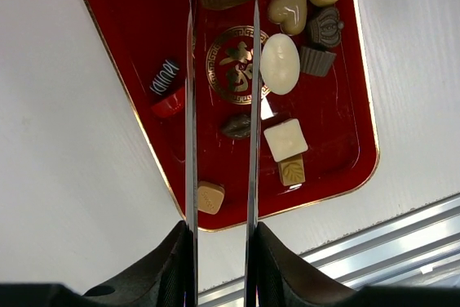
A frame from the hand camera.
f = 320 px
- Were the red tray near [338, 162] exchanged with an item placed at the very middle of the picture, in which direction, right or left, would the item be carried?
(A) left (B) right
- (B) right
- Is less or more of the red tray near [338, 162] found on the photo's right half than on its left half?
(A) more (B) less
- (A) more
